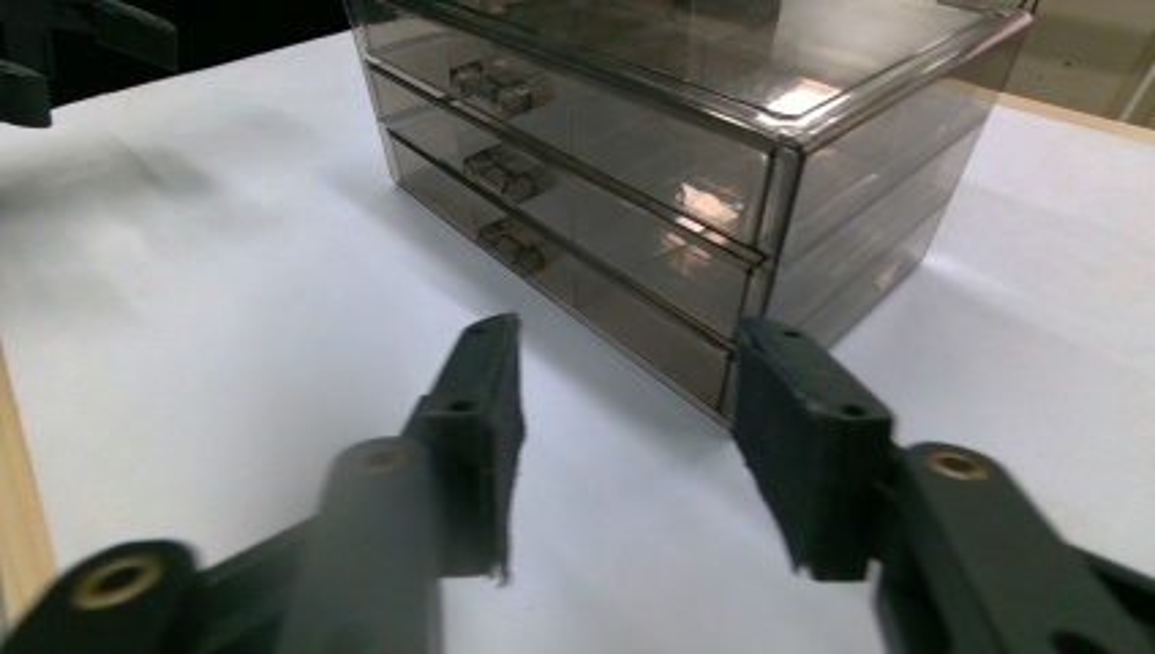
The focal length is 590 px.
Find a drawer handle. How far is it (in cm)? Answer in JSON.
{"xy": [516, 91], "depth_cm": 20.1}
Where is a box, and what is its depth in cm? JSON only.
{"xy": [695, 156], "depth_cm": 15.3}
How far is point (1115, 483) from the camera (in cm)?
17.4
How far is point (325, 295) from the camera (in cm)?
25.8
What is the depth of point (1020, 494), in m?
0.062
